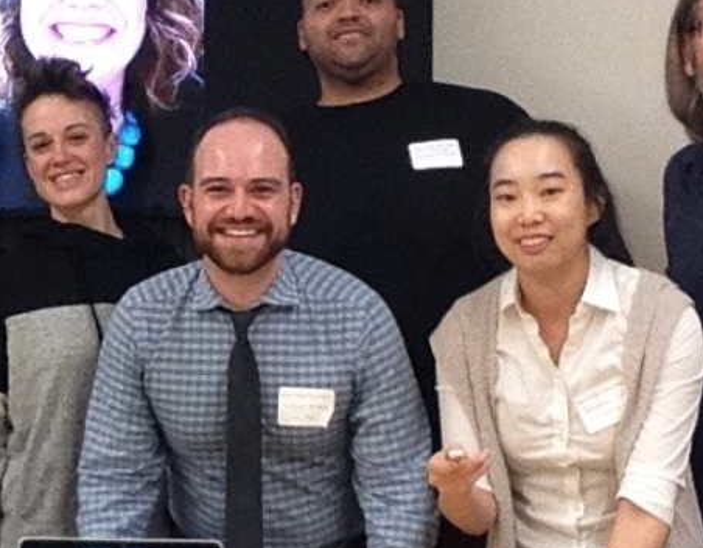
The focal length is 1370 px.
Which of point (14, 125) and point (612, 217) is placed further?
point (14, 125)

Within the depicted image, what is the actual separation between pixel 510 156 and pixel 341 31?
2.69ft

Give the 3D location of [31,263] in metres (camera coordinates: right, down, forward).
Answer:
(-0.56, -0.02, 2.43)

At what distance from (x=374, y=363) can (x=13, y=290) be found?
67 cm

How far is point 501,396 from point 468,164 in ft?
2.43

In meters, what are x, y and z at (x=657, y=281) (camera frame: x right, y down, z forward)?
(0.48, 0.01, 2.16)

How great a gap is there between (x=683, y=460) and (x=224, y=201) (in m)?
0.81

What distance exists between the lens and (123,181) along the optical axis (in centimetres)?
302

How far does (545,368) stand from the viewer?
2.15m

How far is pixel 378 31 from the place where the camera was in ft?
9.35

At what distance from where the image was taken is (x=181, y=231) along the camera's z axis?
10.2 feet

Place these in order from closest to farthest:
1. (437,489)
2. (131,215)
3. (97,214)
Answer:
(437,489) → (97,214) → (131,215)

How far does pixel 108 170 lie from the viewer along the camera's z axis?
2938mm

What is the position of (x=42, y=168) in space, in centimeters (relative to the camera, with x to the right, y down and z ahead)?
(-56, -19, 248)

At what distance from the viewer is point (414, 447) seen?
86.2 inches

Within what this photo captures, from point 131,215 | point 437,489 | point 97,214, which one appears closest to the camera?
point 437,489

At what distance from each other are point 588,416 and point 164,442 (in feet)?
2.24

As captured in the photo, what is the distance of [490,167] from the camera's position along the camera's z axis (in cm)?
222

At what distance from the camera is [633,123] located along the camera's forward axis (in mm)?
3090

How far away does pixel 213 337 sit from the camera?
218 centimetres

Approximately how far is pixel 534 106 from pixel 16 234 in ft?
3.89

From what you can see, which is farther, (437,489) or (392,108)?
(392,108)

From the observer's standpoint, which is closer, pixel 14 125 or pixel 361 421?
pixel 361 421
